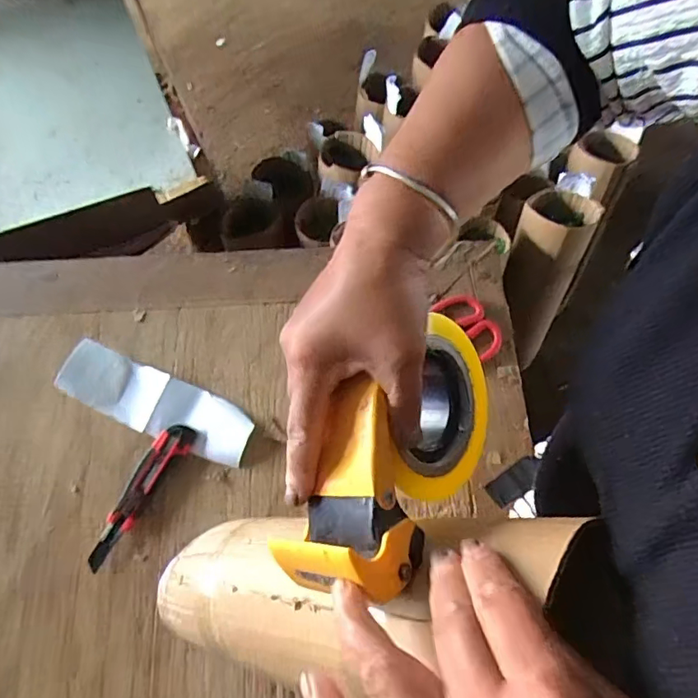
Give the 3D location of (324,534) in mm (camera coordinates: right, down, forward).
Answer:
(-13, 102, 286)

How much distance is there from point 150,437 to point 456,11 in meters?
1.136

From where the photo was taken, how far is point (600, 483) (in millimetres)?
249

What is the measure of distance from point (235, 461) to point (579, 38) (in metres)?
0.547

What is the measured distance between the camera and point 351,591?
0.790ft

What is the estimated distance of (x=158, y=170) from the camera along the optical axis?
1.054 meters

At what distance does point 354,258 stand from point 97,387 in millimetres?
502

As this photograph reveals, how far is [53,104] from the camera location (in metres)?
1.021

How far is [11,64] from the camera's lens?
1.011 m

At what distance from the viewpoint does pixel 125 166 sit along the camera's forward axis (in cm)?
102.4

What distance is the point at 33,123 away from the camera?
1.007 m

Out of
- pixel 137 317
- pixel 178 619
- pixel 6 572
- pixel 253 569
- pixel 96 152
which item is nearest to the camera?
pixel 253 569

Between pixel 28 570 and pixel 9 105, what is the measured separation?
2.838 feet

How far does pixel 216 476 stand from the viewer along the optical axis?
2.098 feet

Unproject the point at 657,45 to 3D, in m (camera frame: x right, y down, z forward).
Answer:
(0.146, -0.144, 0.250)

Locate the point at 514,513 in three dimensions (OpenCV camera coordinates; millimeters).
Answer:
(162, 160, 508)

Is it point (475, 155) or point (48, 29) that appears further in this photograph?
point (48, 29)

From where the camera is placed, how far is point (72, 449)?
2.125 ft

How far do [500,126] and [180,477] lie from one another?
0.525 metres

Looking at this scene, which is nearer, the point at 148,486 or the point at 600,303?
the point at 148,486

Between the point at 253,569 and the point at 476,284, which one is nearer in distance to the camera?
the point at 253,569

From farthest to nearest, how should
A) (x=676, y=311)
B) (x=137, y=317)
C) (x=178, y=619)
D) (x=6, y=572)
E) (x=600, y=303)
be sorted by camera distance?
(x=600, y=303) → (x=137, y=317) → (x=6, y=572) → (x=178, y=619) → (x=676, y=311)

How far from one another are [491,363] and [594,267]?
736mm
